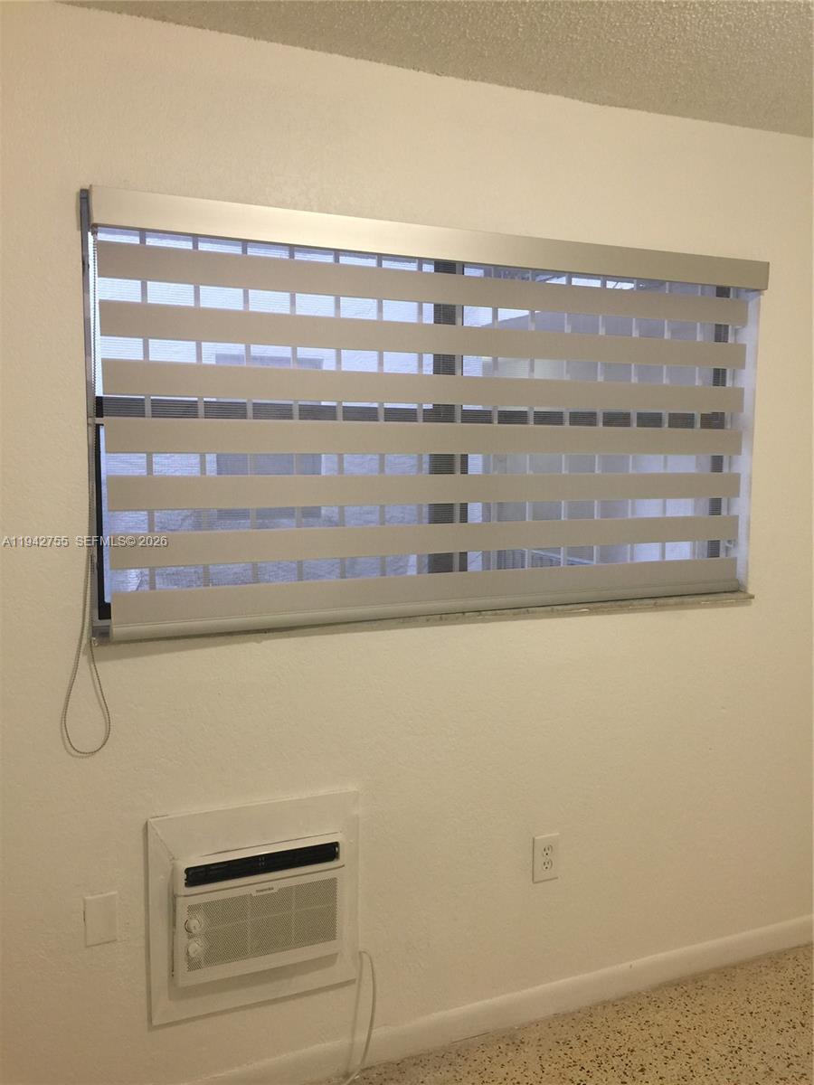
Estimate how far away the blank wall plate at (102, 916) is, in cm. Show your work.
Edge pixels: (100, 893), (101, 946)
Real size ≈ 11.5 cm
Apparent size = √((101 − 100)² + (946 − 893)²) = 53 px
Focal length ≈ 910 px
Distance = focal length × real size ÷ apparent size = 910 × 11.5 ÷ 53 = 197.5 cm
